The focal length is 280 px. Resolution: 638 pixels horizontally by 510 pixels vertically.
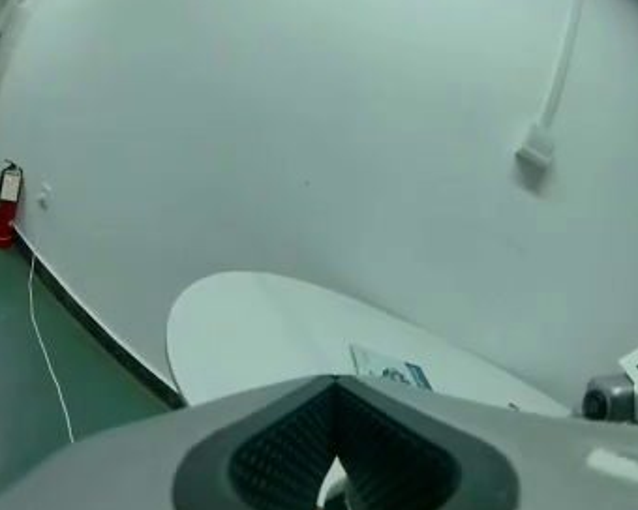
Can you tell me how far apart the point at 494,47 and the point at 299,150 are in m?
0.632

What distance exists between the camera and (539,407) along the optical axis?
51.7cm

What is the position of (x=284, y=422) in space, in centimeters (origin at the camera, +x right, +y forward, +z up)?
(-1.0, 7.4, -4.7)

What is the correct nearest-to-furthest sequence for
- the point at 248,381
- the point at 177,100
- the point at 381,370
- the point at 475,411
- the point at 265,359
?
the point at 475,411 → the point at 248,381 → the point at 265,359 → the point at 381,370 → the point at 177,100

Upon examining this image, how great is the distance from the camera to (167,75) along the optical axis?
82.1 cm

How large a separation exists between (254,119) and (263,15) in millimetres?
366

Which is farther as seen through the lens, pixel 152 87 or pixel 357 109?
pixel 152 87

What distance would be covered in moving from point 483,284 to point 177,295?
928mm

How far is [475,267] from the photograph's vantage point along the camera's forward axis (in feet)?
2.228

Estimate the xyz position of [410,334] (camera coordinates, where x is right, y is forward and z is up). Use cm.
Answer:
(21.4, 64.5, -19.2)

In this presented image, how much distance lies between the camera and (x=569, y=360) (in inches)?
25.08

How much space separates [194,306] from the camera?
0.369 meters

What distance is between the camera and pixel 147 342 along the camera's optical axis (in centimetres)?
95.2

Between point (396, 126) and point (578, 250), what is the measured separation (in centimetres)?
60.8

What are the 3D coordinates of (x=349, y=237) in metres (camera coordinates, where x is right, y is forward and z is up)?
(0.082, 0.745, 0.047)

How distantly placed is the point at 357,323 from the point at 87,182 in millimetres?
1177

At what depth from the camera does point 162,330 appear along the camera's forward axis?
0.926 metres

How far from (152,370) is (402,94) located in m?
1.247

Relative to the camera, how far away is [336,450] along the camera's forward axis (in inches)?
4.05

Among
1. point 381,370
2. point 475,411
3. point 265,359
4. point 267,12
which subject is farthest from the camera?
point 267,12

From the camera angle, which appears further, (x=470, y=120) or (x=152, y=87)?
(x=152, y=87)

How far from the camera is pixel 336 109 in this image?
0.712m

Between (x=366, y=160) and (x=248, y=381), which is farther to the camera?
(x=366, y=160)
